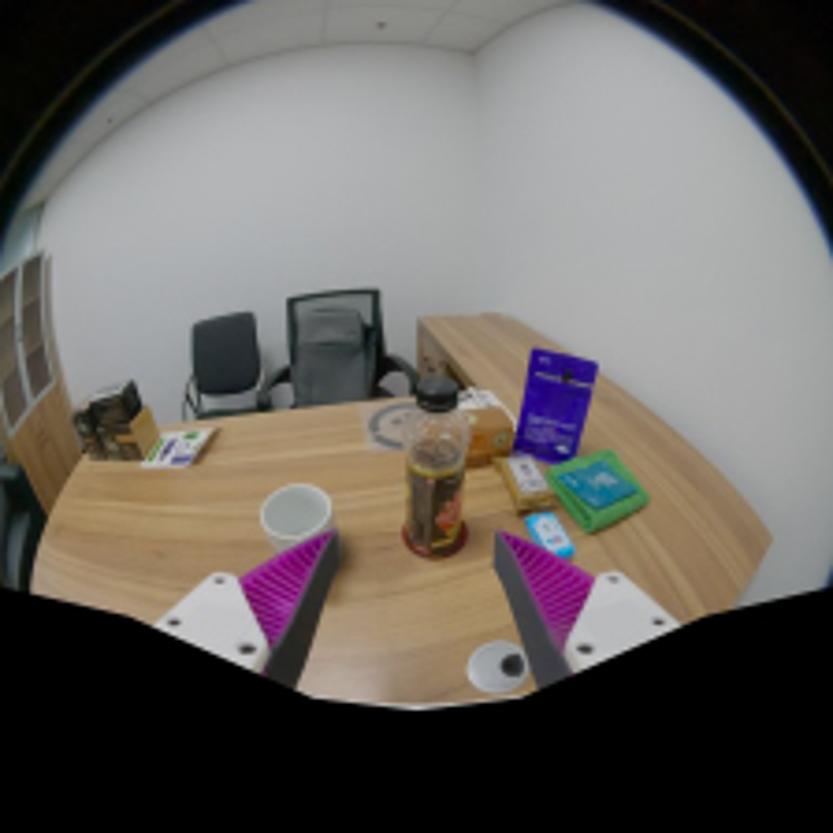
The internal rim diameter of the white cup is 7.7 centimeters.
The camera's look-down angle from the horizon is 31°.
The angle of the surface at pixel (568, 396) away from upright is 9°.
